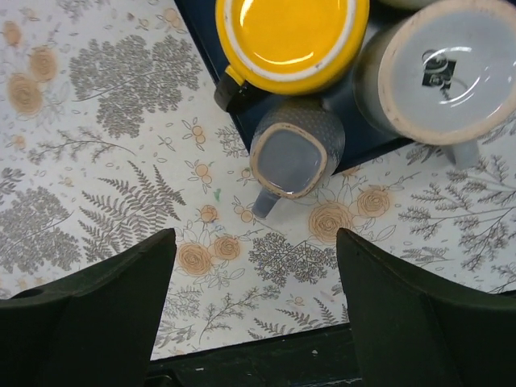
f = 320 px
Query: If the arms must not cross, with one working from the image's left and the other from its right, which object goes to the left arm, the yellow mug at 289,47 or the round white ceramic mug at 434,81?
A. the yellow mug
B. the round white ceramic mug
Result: A
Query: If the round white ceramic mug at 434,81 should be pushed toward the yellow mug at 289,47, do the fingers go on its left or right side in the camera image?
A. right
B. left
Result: A
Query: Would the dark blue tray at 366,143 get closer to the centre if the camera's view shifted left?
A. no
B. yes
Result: A
